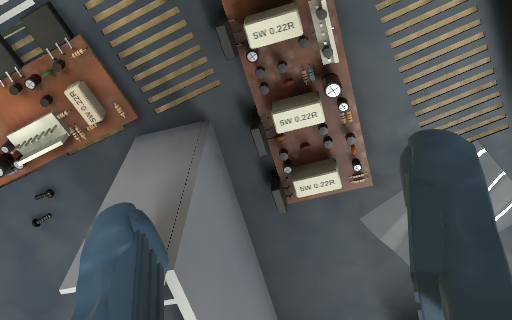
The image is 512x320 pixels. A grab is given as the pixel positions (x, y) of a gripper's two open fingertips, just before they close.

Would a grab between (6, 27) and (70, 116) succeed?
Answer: No

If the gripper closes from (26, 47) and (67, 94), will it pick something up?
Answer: No

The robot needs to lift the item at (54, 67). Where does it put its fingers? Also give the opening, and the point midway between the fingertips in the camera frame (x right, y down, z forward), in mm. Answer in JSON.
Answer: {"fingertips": [[1, 94], [82, 55]], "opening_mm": 47, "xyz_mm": [-100, -39, 226]}

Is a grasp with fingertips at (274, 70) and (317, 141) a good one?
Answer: Yes

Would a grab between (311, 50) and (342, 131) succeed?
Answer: Yes

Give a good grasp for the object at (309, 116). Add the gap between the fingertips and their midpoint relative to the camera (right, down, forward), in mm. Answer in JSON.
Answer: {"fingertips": [[289, 69], [325, 132]], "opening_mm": 37, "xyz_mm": [25, -27, 228]}

